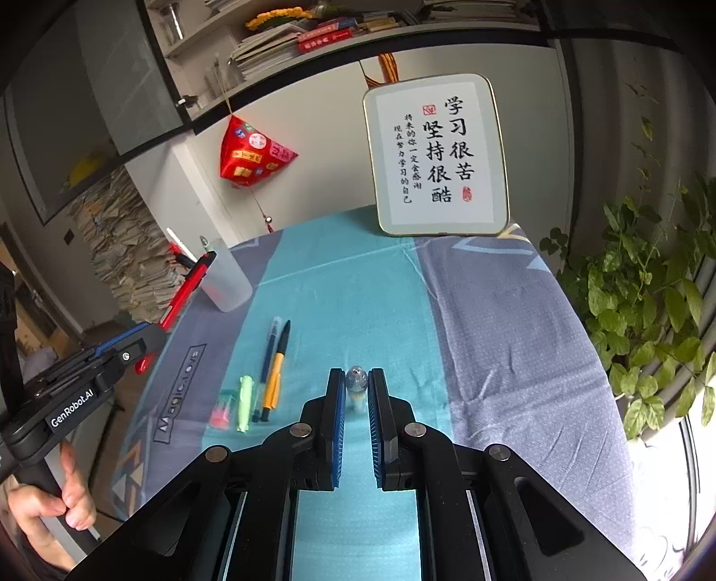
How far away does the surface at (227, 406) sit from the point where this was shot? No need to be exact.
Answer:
258 mm
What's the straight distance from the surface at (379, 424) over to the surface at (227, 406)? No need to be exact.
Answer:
237 mm
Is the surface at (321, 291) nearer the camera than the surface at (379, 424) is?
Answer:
Nope
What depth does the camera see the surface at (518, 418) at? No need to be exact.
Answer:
172 mm
